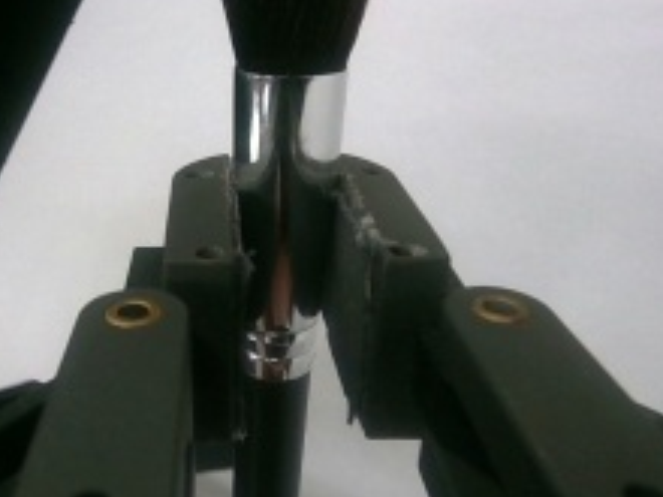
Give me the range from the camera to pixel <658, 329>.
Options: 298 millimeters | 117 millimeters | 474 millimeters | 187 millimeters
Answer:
187 millimeters
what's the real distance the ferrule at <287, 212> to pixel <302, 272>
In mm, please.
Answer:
10 millimeters
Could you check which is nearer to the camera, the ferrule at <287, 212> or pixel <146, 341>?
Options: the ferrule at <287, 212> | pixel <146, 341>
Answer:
pixel <146, 341>
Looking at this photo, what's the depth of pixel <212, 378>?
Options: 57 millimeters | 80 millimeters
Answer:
80 millimeters
